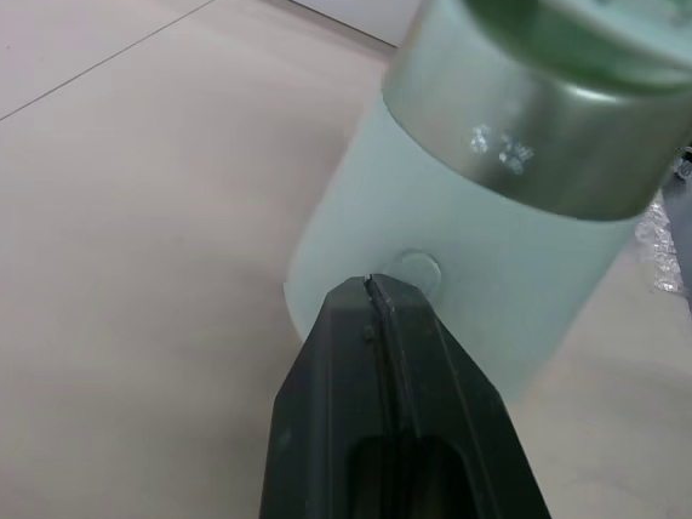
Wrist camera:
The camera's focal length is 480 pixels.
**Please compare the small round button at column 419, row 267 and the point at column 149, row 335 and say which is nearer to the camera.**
small round button at column 419, row 267

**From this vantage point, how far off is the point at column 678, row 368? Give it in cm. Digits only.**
22.4

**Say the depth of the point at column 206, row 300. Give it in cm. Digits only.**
18.8

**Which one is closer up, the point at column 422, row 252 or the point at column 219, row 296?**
point at column 422, row 252

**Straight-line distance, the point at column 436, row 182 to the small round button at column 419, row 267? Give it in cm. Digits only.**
1.8

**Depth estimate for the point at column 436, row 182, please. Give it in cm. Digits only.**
9.8

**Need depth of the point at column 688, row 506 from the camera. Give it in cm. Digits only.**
17.4

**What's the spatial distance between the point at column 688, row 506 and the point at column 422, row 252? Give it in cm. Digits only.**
16.3

